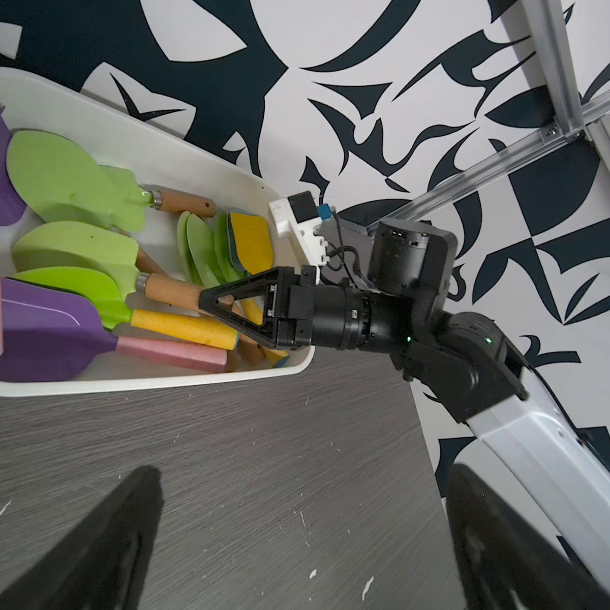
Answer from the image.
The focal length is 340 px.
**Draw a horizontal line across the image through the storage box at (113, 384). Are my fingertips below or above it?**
below

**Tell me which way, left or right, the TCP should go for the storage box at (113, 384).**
left

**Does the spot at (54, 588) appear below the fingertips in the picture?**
yes

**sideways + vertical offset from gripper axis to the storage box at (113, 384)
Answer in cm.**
13.7 centimeters left, 8.5 centimeters down

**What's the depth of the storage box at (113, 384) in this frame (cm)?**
25.7 centimeters

